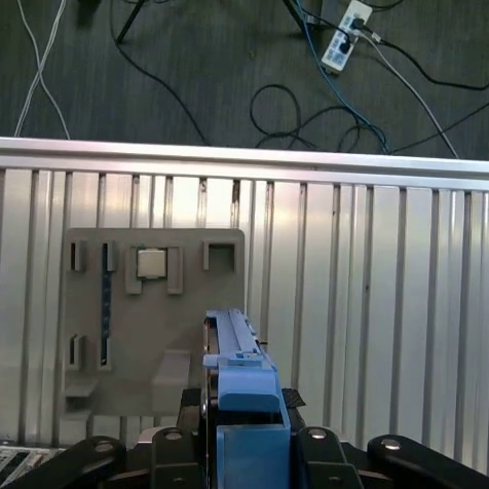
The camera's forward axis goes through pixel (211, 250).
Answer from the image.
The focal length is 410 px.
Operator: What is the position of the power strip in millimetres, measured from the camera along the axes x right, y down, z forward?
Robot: (427, -701, 1313)
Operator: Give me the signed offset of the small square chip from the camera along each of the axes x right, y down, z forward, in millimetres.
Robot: (-66, 14, 466)
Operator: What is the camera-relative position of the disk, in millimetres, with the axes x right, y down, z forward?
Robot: (9, 39, 133)
